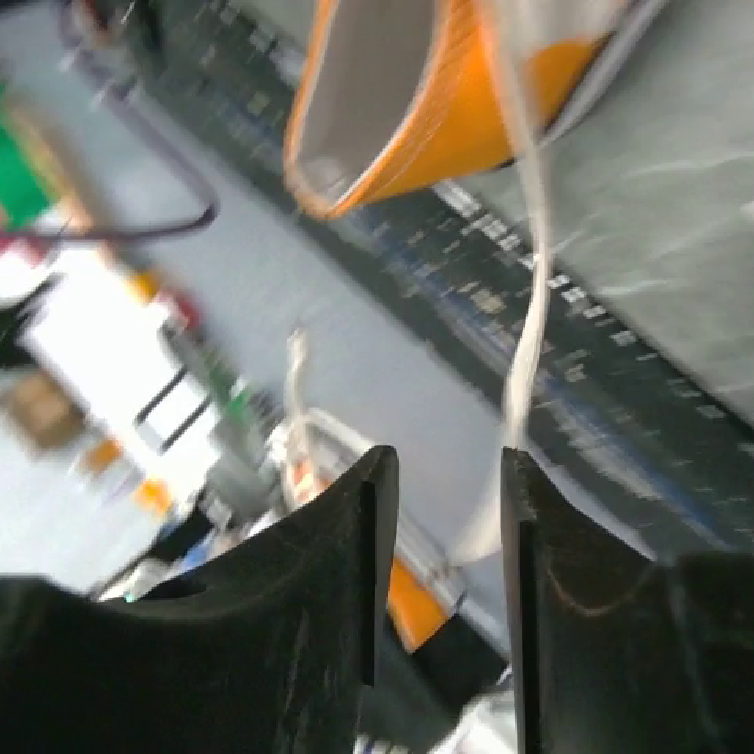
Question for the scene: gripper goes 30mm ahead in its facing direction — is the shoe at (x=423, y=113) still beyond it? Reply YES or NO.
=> YES
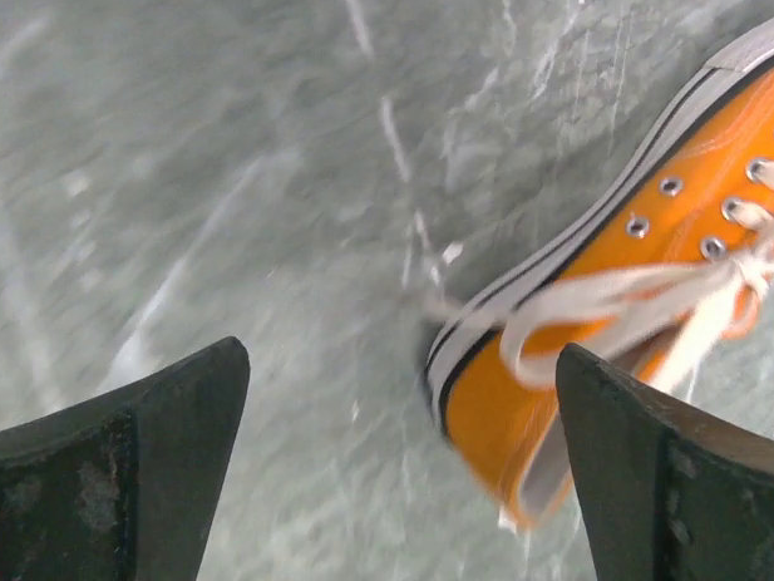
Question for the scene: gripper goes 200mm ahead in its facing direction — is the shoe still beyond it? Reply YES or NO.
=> NO
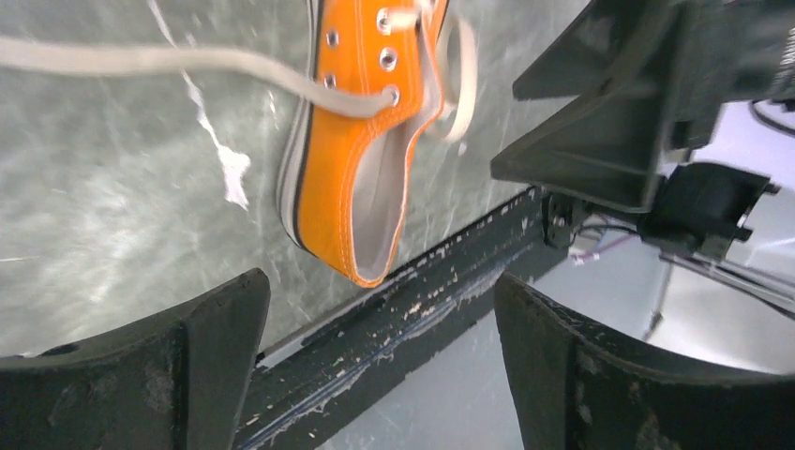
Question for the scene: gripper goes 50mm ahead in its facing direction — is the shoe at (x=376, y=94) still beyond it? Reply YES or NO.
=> YES
